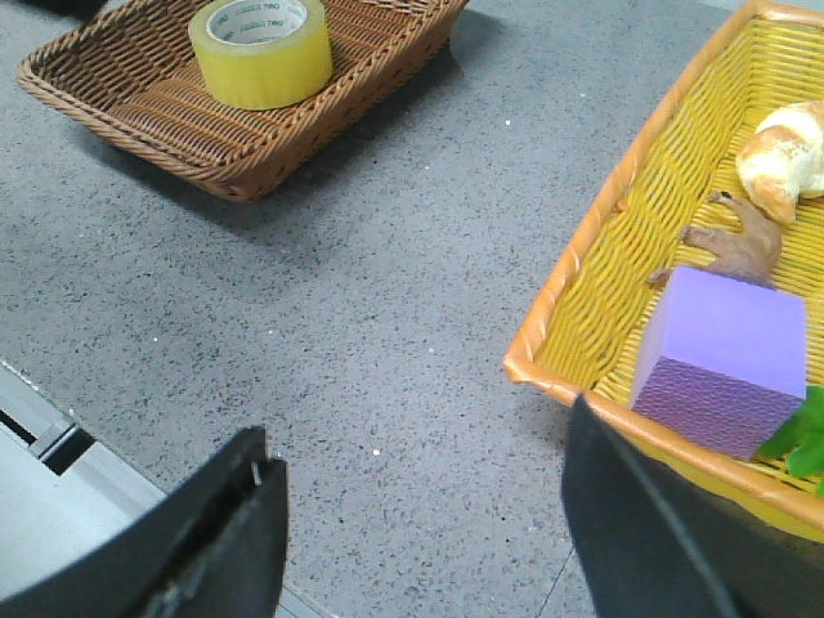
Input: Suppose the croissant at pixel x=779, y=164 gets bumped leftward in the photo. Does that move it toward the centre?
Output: Yes
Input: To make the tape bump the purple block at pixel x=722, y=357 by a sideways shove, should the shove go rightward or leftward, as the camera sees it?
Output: Rightward
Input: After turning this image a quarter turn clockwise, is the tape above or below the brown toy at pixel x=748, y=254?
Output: Above
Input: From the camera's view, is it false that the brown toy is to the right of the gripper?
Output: No
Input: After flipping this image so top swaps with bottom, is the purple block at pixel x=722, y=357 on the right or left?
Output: Right
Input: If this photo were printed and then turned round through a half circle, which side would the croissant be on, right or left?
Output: Left
